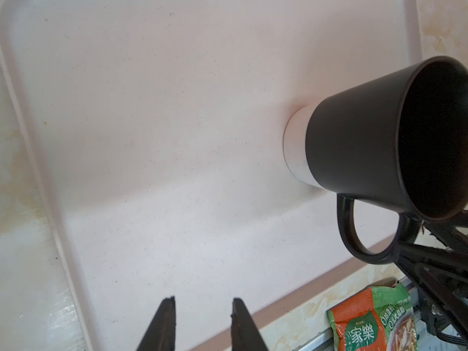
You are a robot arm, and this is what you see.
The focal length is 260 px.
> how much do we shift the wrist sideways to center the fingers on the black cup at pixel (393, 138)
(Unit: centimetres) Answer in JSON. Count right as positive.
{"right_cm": 9.7}
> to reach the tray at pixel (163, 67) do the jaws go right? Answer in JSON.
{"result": false}
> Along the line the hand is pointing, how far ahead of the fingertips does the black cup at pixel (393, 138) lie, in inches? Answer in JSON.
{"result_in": 2.4}
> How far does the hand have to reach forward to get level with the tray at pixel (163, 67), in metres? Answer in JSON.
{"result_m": 0.136}
